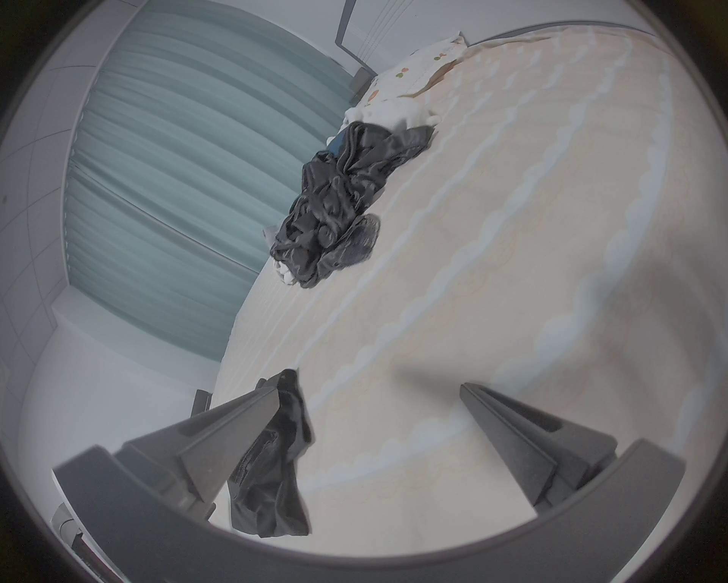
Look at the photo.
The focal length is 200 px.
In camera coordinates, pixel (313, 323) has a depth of ten inches.
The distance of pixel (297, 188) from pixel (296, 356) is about fifty-four inches.
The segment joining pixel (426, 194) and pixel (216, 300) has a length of eighty-four inches.
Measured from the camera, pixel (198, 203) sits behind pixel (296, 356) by thirty-five inches.
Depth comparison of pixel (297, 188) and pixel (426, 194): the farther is pixel (297, 188).
